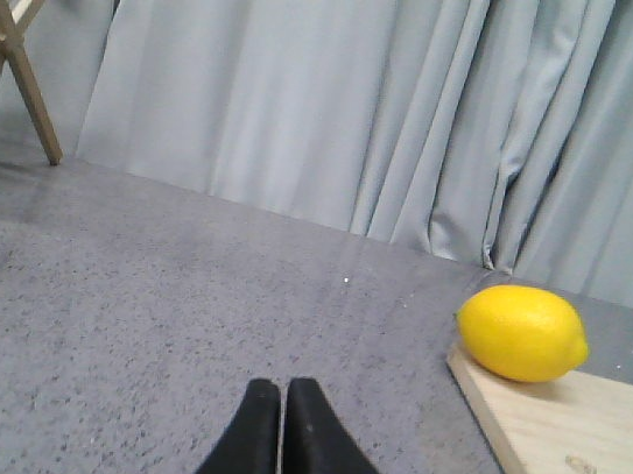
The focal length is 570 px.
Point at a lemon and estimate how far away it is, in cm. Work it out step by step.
Location: (524, 332)
Endpoints: (522, 287), (522, 381)
Apparent span = 381 − 287 = 94 px
Real span ≈ 6.6 cm
Distance = focal length × real span / apparent span = 570 × 6.6 / 94 = 40.0 cm
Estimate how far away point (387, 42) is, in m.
0.73
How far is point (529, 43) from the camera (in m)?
0.70
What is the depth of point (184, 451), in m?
0.28
